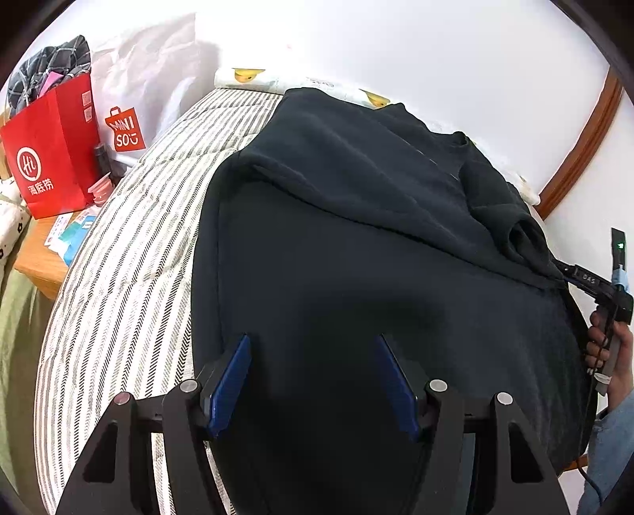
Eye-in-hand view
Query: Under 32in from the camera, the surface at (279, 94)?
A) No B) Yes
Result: B)
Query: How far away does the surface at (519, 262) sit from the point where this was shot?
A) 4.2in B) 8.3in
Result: B)
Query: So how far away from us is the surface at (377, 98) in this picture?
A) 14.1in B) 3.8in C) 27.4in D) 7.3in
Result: A)
